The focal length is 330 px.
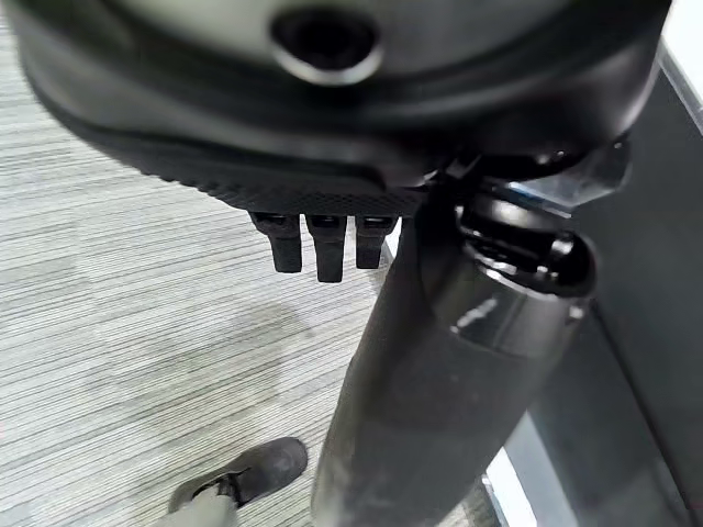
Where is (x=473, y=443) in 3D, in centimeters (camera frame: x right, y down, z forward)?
(2.0, 3.2, 6.3)

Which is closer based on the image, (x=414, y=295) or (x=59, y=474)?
(x=414, y=295)

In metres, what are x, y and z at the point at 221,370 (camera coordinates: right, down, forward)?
(-0.232, 0.151, 0.530)

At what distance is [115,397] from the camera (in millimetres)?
477

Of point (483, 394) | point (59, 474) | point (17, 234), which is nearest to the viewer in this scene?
point (483, 394)

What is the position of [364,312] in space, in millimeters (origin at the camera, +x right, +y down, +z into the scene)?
(-6, 70, 635)

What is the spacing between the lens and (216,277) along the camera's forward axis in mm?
569

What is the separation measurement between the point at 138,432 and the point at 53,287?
24.9 centimetres

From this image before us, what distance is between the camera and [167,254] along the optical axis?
1.822ft

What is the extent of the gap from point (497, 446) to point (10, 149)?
0.793 metres

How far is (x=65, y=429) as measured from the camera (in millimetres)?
449

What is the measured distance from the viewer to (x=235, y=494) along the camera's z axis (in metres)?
0.458

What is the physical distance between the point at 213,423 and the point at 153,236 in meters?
0.319

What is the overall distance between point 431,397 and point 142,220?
641mm

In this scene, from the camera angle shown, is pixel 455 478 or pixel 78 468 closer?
pixel 455 478

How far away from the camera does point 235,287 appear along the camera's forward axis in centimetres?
57.4

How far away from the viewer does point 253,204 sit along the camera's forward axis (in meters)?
0.083

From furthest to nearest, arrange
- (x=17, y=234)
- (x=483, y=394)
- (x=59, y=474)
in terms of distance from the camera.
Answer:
(x=17, y=234), (x=59, y=474), (x=483, y=394)

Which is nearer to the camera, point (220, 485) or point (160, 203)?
point (220, 485)

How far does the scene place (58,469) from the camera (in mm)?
436

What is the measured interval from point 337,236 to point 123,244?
1.814 feet

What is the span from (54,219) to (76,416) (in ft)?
0.992

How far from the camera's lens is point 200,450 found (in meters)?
0.494
